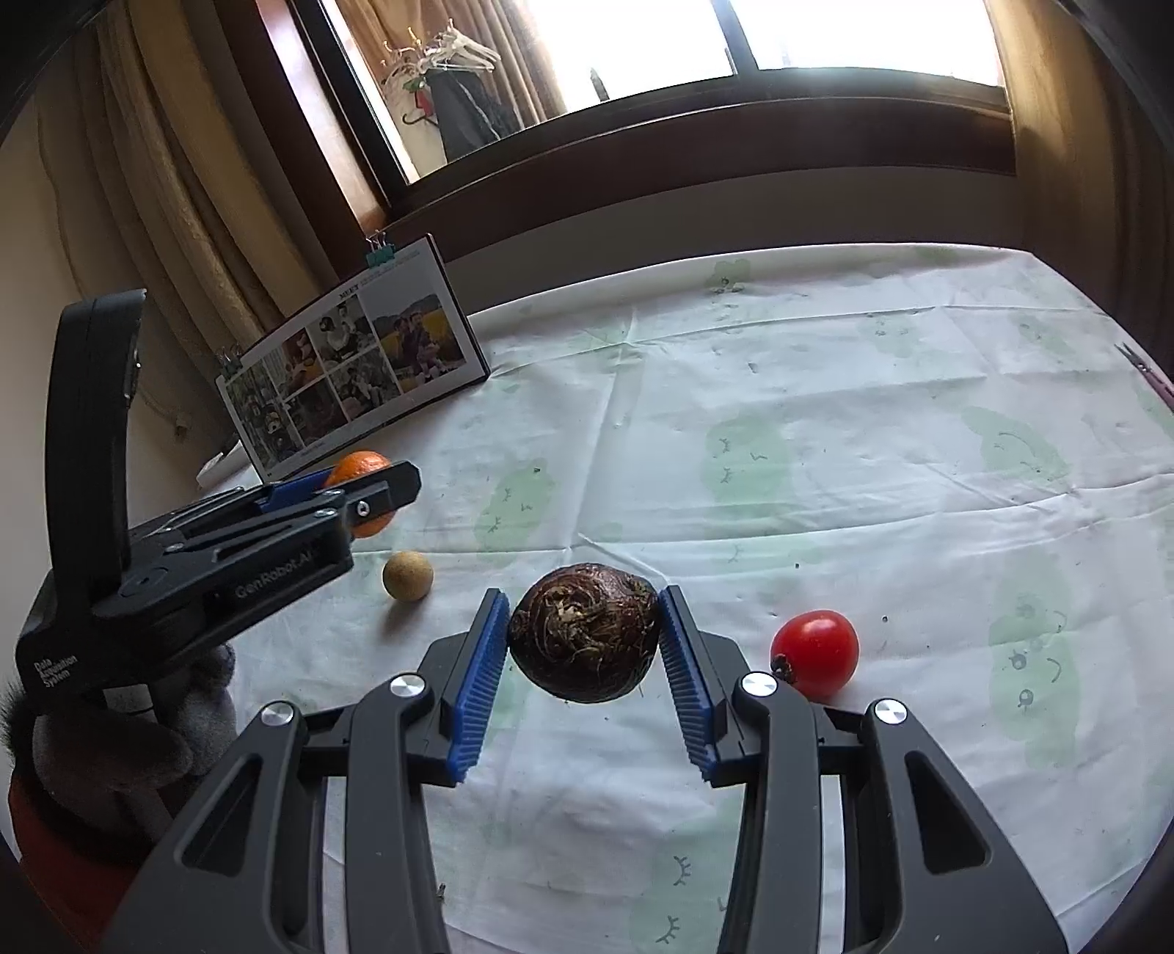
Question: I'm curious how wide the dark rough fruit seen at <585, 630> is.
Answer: 38 millimeters

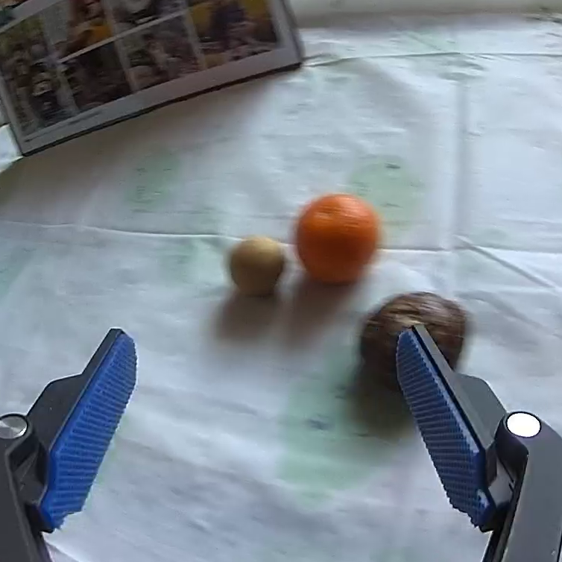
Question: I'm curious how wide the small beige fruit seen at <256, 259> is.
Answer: 24 millimeters

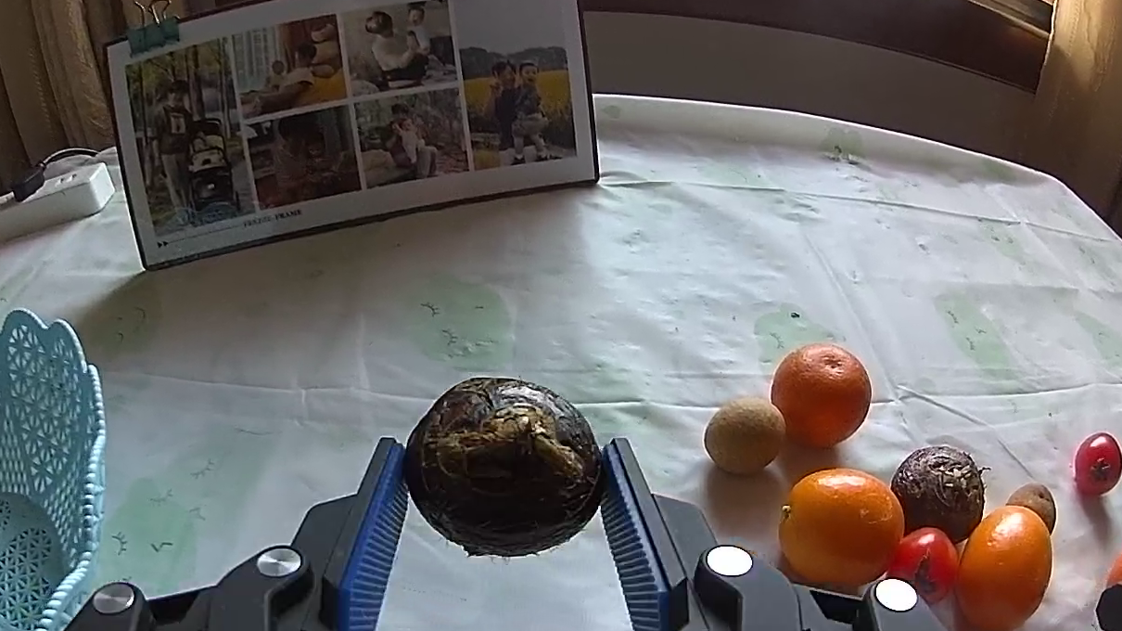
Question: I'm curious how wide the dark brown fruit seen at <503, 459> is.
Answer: 39 millimeters

